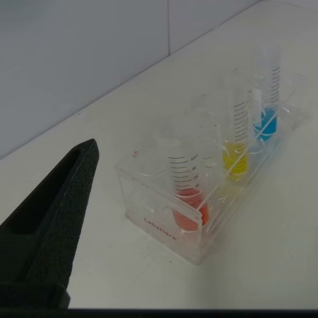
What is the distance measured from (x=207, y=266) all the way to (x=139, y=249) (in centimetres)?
6.5

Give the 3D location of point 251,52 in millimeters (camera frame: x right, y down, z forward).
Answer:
(178, -205, 530)

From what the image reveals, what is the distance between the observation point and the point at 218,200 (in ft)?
0.961

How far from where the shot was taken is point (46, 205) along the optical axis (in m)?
0.089

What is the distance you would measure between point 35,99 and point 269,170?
0.972 ft

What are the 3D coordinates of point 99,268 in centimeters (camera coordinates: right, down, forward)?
(-5.3, 9.8, 26.1)

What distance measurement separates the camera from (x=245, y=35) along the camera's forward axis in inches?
22.82

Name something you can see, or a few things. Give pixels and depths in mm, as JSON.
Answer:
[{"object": "blue tube", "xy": [268, 119], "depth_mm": 308}, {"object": "red tube", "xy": [186, 194], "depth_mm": 222}]

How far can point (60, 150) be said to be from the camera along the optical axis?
0.368 m

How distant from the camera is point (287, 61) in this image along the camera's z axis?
0.502 meters

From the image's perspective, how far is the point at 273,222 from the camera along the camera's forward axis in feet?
0.912

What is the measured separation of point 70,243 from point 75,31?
0.337 m

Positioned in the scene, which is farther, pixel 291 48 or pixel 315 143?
pixel 291 48

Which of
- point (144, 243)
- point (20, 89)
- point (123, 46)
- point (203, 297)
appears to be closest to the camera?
point (203, 297)

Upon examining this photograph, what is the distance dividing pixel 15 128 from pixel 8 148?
2.7 centimetres

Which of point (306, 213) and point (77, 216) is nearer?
point (77, 216)

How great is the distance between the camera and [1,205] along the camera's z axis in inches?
12.47

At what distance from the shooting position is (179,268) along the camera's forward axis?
9.99 inches
